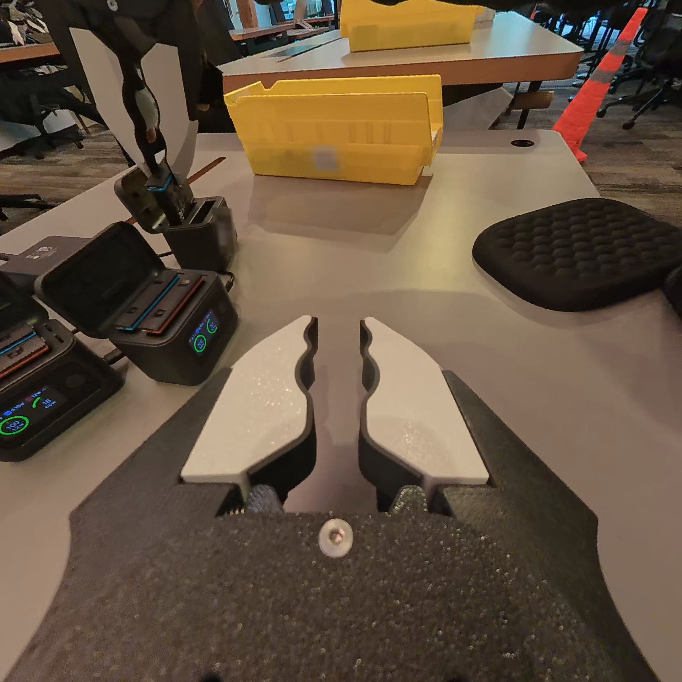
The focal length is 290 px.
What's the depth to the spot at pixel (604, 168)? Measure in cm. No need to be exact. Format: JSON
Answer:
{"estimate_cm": 192}
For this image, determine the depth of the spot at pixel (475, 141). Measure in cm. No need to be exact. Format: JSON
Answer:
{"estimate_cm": 50}
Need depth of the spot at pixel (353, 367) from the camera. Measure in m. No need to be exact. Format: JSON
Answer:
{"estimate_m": 0.21}
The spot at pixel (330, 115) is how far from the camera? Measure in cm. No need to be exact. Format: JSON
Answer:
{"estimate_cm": 36}
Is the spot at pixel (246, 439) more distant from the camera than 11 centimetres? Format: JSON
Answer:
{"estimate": false}
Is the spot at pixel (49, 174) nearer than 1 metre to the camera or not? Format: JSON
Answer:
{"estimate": false}
